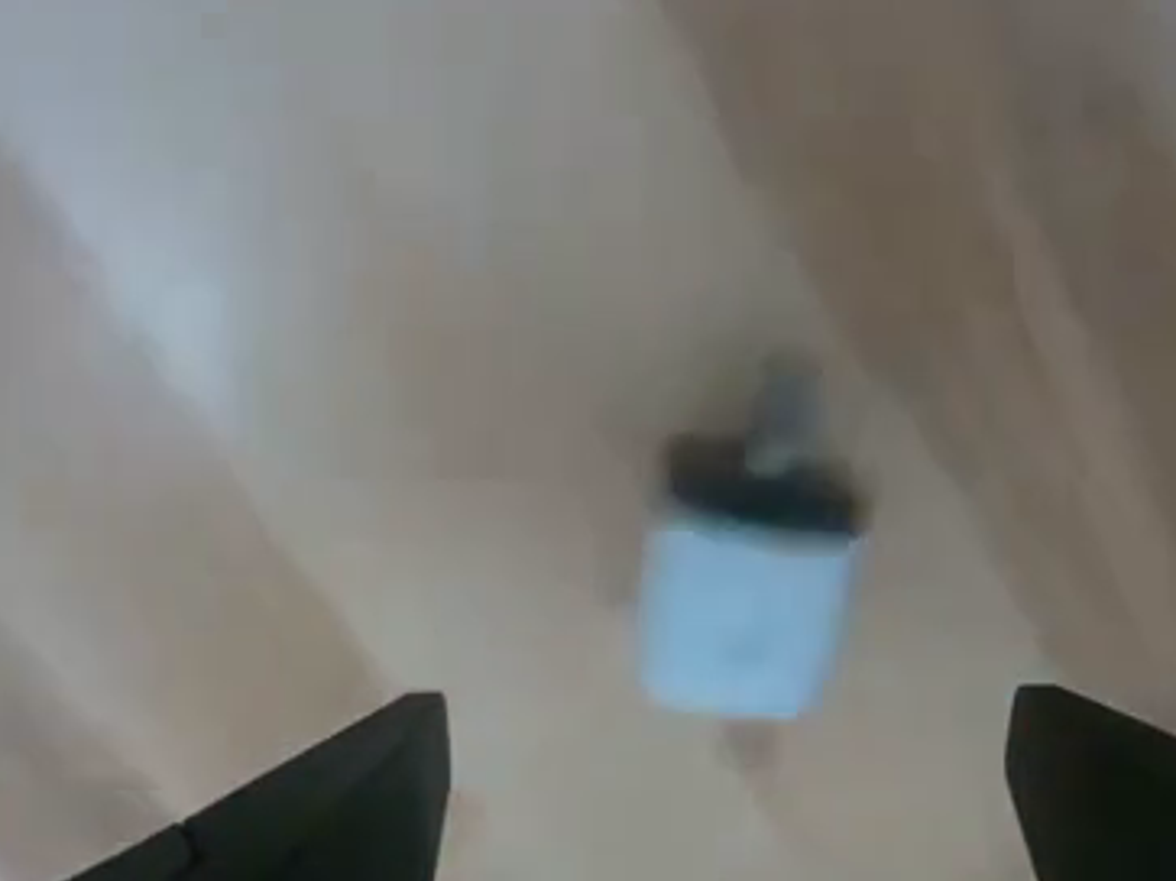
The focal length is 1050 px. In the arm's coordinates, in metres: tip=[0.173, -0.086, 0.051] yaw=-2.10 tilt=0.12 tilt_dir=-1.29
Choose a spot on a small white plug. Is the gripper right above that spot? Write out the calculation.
Small white plug: pixel (743, 594)
Going straight down, the gripper lands at: (695, 612)
Offset right in the image ≈ 0.007 m
Offset up in the image ≈ 0.003 m
Image right, in the arm's axes = (cos(yaw), sin(yaw)) = (cos(-2.10), sin(-2.10)) = (-0.505, -0.863)
Image up, in the arm's axes = (-sin(yaw), cos(yaw)) = (0.863, -0.505)
Move = offset right × image right + offset up × image up = 0.007 × (-0.505, -0.863) + 0.003 × (0.863, -0.505) = (-0.001, -0.008) m
New position = tip + move = (0.173, -0.086) + (-0.001, -0.008) = (0.172, -0.094) m
Distance to move = √((-0.001)² + (-0.008)²) = 0.008 m
Lined up (within 0.02 m)? 0.008 < 0.02, so yes
